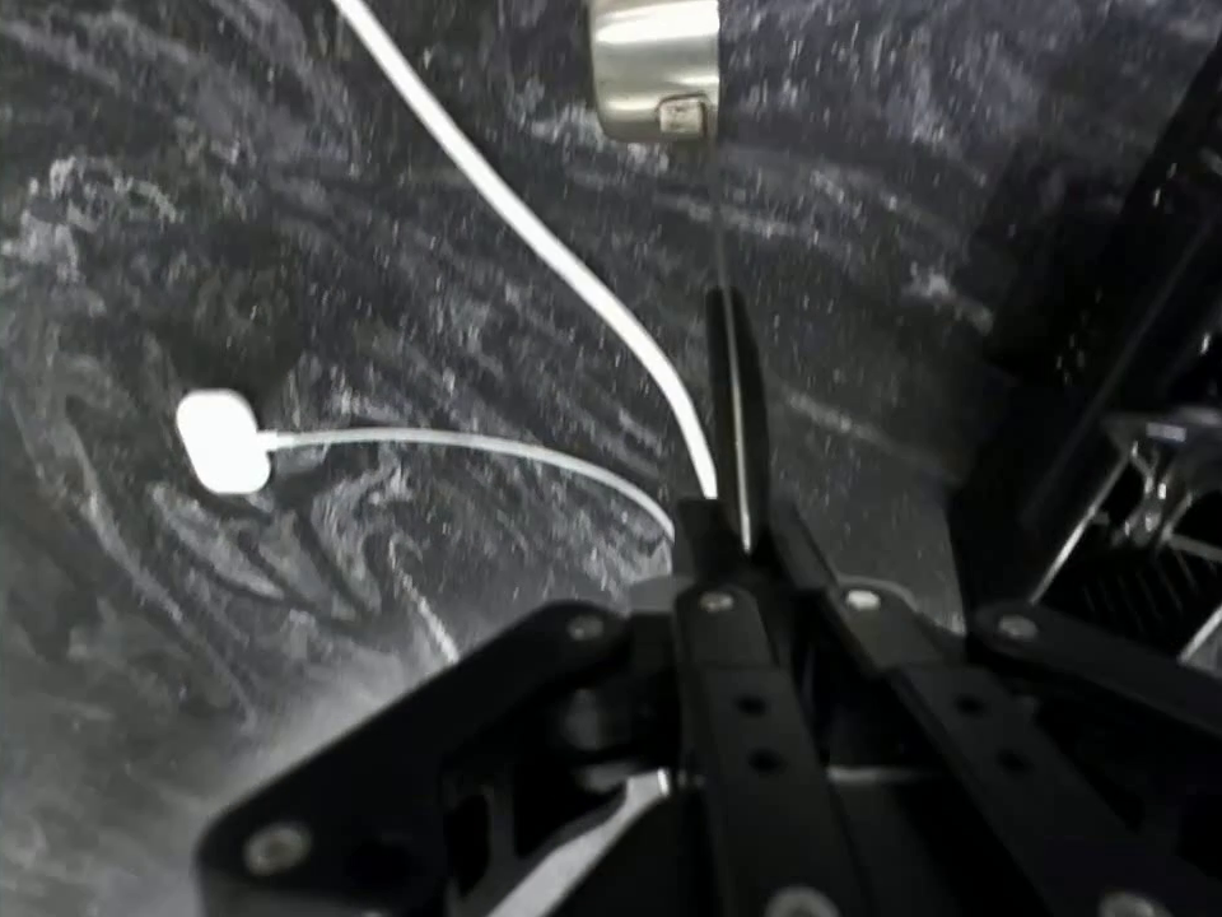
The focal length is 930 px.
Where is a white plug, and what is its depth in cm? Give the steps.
Position in the image: (229, 454)
Edge pixels: (204, 389), (245, 493)
Apparent size = √((245 − 204)² + (493 − 389)²) = 112 px
Actual size ≈ 6.7 cm
Depth = focal length × actual size ÷ apparent size = 930 × 6.7 ÷ 112 = 55.6 cm
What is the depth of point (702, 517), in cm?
15.9
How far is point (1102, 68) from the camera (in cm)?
34.1
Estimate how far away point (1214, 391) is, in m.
0.296
